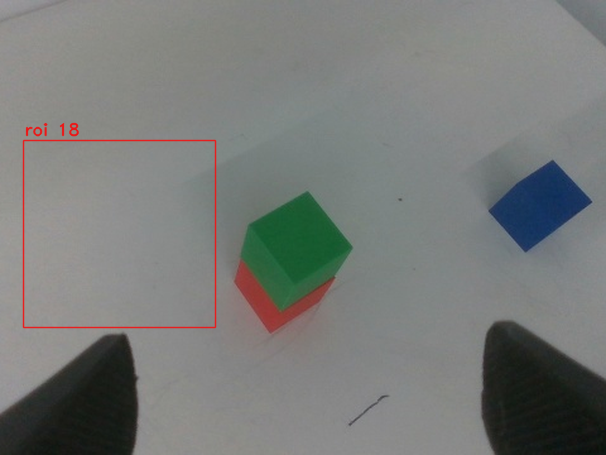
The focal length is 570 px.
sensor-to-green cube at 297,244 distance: 35.5 cm
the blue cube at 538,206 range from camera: 49.2 cm
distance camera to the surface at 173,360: 42.6 cm
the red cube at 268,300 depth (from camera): 40.5 cm
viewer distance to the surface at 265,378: 43.2 cm
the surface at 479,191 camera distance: 55.7 cm
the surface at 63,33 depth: 56.7 cm
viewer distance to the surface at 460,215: 53.8 cm
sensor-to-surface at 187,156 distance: 52.5 cm
